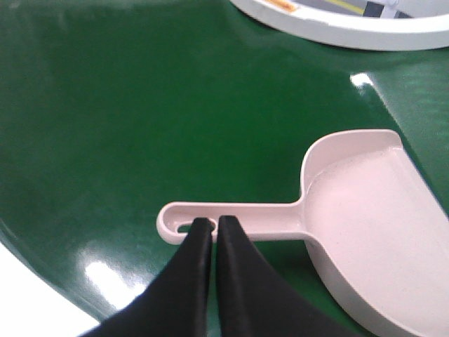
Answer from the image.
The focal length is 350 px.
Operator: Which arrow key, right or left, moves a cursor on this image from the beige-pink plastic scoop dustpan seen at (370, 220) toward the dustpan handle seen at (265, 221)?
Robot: Left
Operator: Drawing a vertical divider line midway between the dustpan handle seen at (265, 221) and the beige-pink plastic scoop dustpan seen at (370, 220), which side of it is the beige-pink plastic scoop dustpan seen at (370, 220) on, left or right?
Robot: Right
